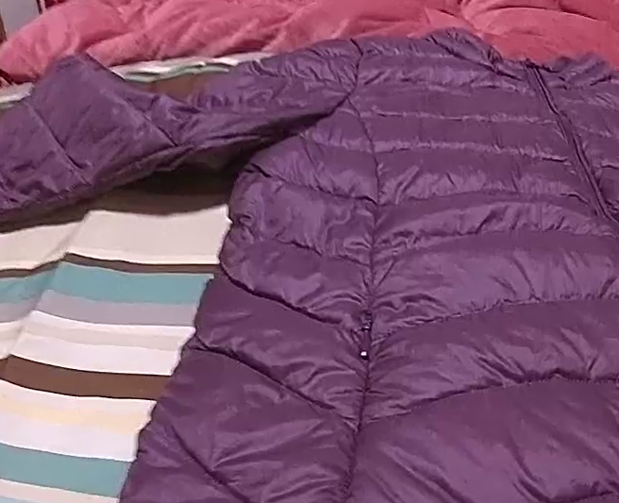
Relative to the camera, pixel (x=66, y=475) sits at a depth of 0.230 metres.
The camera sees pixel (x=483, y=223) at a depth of 0.303 metres.
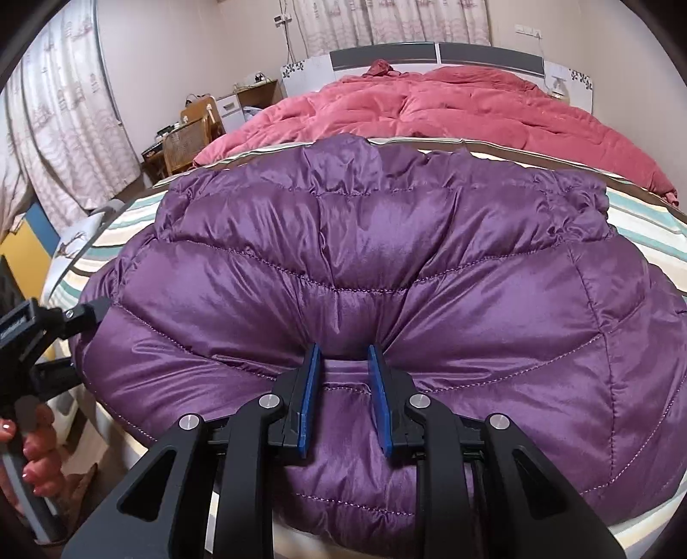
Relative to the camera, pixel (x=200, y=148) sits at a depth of 1.208 metres.
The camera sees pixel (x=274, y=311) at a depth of 0.123 metres.
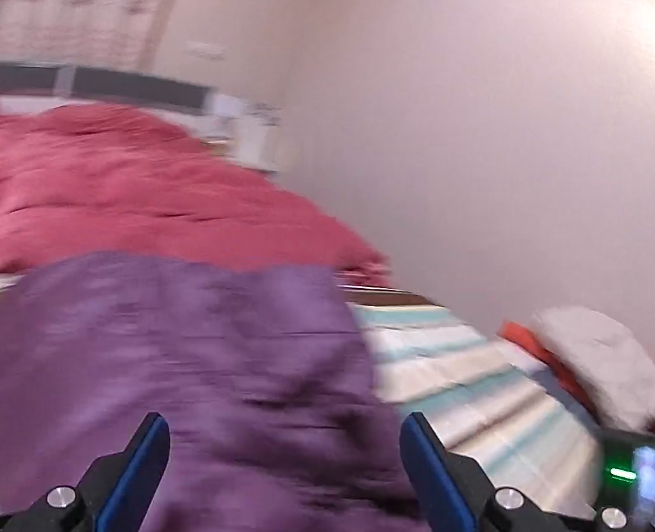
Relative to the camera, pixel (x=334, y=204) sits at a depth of 2.236 metres.
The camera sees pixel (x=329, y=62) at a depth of 2.305 metres.
